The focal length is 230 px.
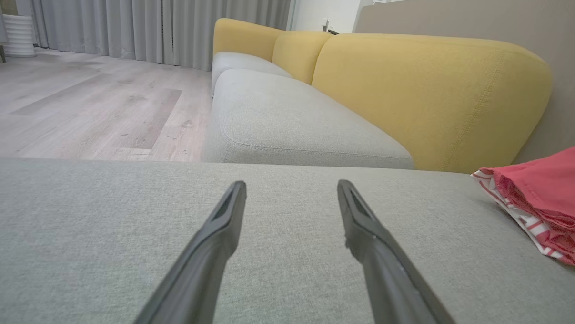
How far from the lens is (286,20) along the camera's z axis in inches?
127.72

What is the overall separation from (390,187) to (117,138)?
1195 millimetres

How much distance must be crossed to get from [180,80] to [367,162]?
7.712 feet

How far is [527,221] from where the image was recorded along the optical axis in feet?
0.908

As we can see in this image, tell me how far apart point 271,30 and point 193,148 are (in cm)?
191.4

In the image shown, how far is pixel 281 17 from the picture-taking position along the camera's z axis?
3207mm

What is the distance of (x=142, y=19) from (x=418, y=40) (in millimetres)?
3234

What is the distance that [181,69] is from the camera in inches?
115.81

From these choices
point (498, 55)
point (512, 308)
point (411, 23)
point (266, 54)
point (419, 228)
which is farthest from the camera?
point (266, 54)

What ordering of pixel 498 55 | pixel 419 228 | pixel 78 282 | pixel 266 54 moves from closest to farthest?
pixel 78 282, pixel 419 228, pixel 498 55, pixel 266 54

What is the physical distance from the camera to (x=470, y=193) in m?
0.384

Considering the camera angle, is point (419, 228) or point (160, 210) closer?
point (160, 210)

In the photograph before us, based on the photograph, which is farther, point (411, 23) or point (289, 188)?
point (411, 23)

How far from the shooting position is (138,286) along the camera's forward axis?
0.143 metres

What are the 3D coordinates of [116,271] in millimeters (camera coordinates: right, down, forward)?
(-113, 72, 149)

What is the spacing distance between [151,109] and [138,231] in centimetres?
156.0

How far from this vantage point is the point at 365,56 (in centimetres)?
102.4

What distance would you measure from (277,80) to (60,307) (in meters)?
1.180

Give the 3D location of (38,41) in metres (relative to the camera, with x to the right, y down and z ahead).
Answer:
(-2.881, -1.401, 2.575)

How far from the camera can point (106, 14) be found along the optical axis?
2659 mm

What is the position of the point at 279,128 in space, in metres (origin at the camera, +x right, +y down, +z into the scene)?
(-0.018, -0.081, 0.563)

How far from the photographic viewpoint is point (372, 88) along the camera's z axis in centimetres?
94.9

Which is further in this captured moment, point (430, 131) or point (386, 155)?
point (430, 131)
